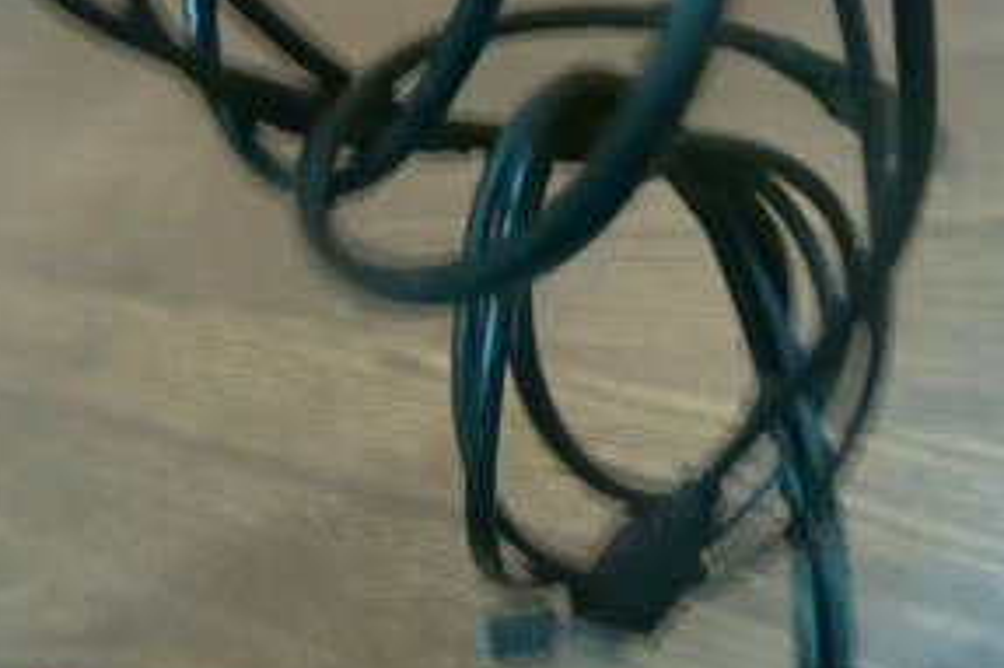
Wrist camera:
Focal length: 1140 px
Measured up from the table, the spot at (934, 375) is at 0.0 cm.
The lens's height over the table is 35.0 cm.
